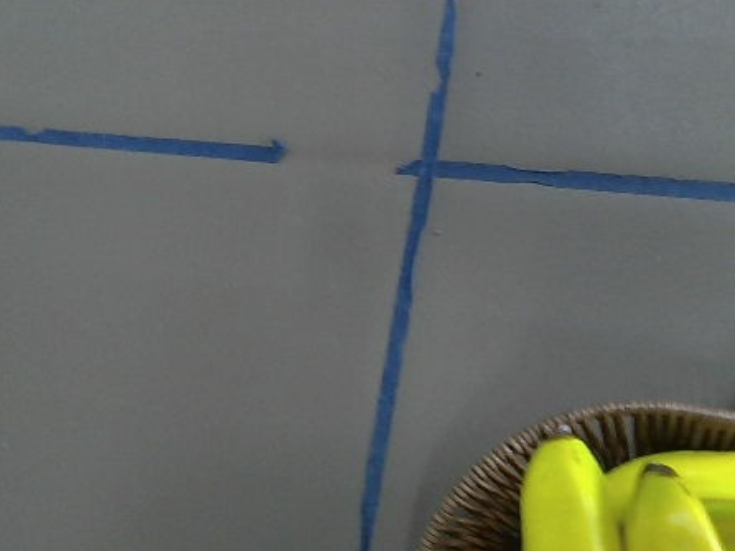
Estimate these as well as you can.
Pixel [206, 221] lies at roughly 46 cm from the camera.
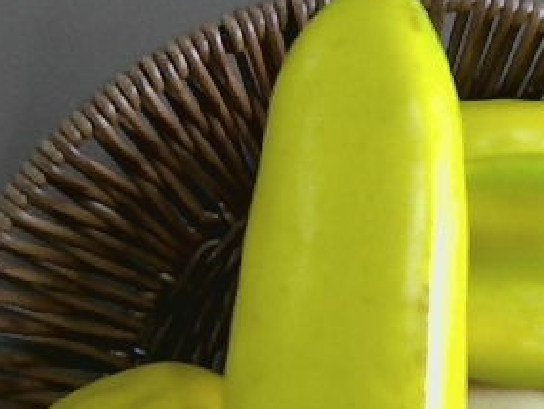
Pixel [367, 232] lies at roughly 15 cm from the camera.
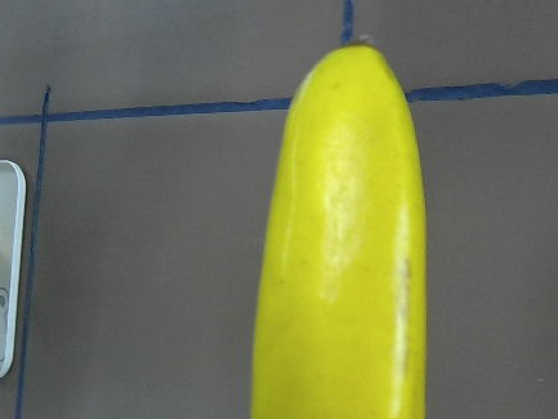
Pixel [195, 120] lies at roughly 58 cm from the camera.
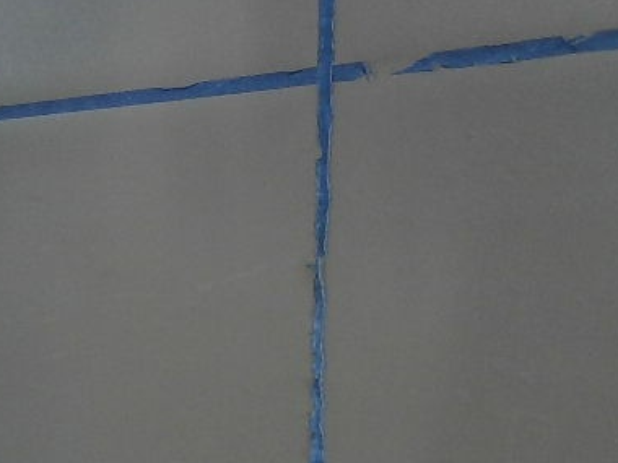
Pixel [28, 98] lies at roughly 51 cm from the camera.
